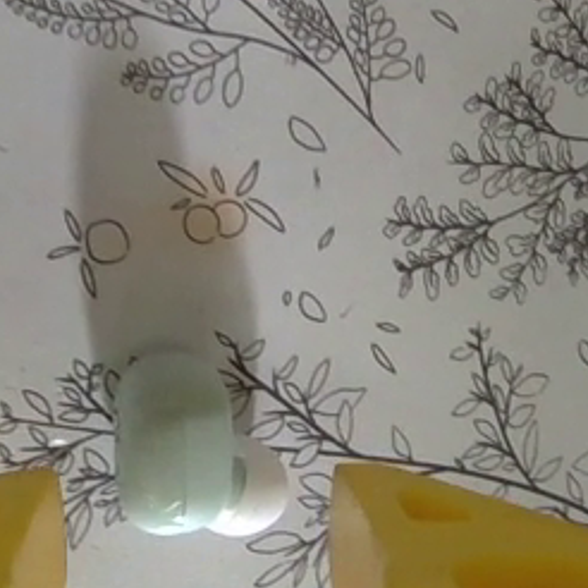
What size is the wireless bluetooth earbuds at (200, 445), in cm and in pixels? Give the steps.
Actual size ≈ 2.1 cm
Edge pixels: (198, 356), (203, 526)
Size in the image = √((203 - 198)² + (526 - 356)²) = 170 px
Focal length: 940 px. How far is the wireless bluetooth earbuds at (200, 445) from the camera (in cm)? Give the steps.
Depth = focal length · actual size / size in the image = 940 · 2.1 / 170 = 11.6 cm
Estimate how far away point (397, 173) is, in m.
0.13
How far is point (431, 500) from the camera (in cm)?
8.3
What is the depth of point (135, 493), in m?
0.12
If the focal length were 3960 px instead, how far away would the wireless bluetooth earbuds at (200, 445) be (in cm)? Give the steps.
Depth = focal length · actual size / size in the image = 3960 · 2.1 / 170 = 48.9 cm
